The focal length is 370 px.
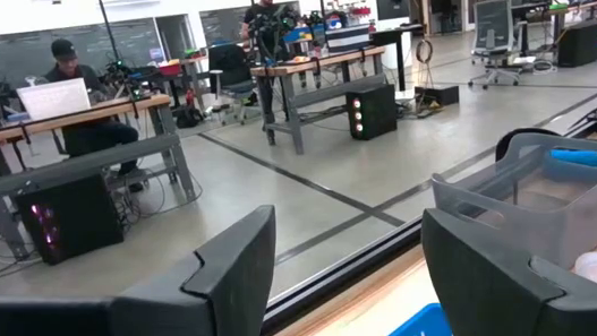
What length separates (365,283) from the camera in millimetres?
369

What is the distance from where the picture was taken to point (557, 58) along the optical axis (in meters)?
4.258

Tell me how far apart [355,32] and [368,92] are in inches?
23.21

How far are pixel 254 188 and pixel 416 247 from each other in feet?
8.284

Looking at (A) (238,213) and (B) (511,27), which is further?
(B) (511,27)

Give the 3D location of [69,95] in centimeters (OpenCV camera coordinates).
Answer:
(-135.0, -42.9, 221.7)

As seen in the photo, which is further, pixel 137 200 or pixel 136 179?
pixel 137 200

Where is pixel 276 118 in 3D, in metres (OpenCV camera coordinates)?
(-0.217, -0.516, 3.816)

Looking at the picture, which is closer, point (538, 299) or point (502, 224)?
point (538, 299)

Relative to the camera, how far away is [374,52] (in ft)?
11.252

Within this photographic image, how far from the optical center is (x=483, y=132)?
306.1 centimetres

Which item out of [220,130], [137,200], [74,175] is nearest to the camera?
[74,175]

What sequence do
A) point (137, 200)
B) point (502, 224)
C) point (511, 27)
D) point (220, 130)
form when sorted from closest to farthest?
1. point (502, 224)
2. point (137, 200)
3. point (511, 27)
4. point (220, 130)

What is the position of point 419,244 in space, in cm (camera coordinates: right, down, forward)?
(13.9, 8.8, 41.4)

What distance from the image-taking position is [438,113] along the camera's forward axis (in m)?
3.737

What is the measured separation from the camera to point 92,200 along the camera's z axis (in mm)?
2348

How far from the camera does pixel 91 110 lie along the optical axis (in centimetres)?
227.7

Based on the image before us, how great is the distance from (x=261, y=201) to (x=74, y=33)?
2.851 m

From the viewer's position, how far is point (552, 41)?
13.987 feet

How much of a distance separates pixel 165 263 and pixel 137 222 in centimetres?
71.8

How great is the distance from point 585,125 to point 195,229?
2.225 meters

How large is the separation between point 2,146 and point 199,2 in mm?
2891

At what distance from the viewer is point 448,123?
135.32 inches
